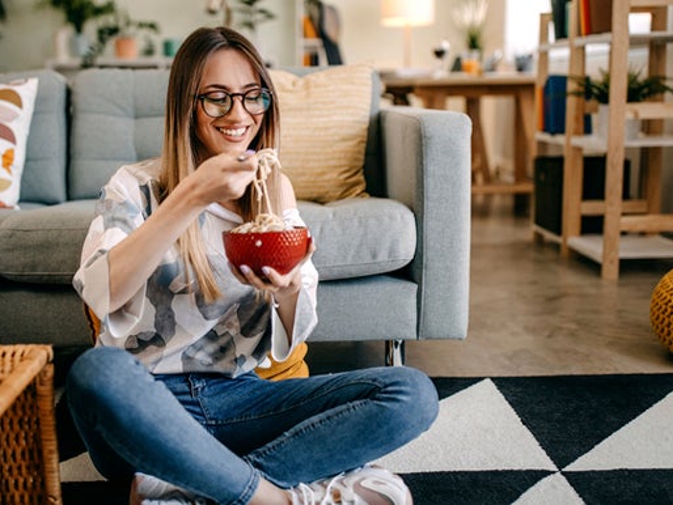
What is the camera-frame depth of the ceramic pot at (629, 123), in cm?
323.6
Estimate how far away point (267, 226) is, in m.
1.118
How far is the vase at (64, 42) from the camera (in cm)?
637.1
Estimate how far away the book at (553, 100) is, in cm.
388.9
